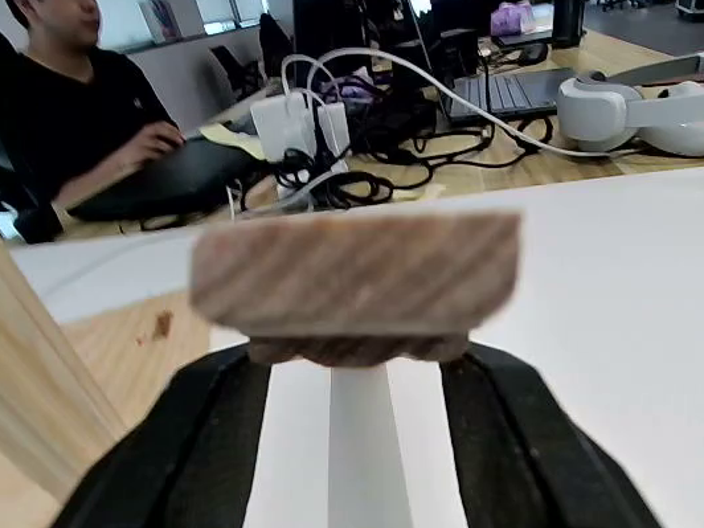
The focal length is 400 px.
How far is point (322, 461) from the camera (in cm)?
21.3
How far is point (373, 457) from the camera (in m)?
0.208
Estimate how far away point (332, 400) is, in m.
0.243
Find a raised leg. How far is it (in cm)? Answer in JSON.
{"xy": [356, 271], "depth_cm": 6.3}
